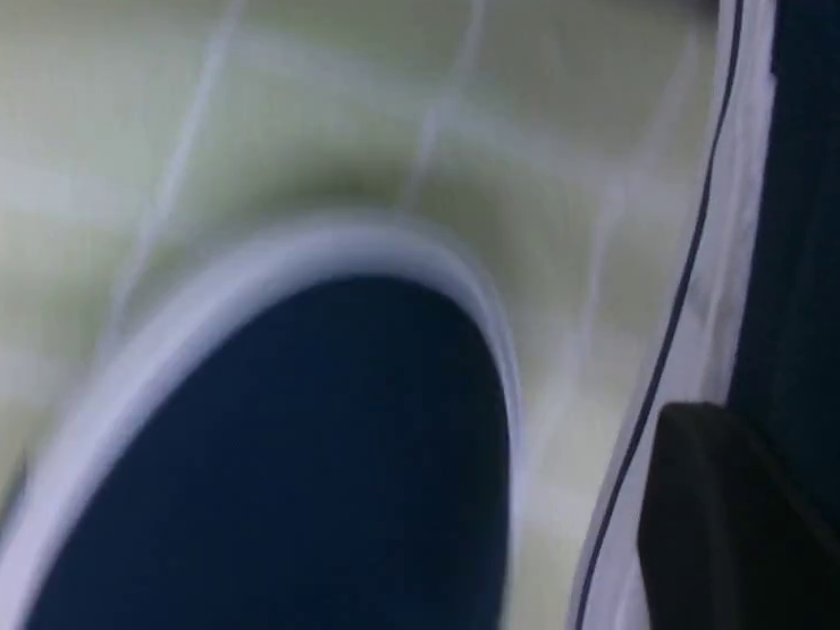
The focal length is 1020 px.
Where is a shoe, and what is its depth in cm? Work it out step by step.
Pixel: (263, 489)
Endpoints: (58, 422), (514, 422)
Span in pixels = 514 - 58 = 456 px
Actual span ~ 9.5 cm
Distance from the camera = focal length * actual span / span in pixels = 1020 * 9.5 / 456 = 21.2 cm
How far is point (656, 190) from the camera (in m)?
0.24
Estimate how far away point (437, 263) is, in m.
0.21
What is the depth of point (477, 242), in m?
0.23
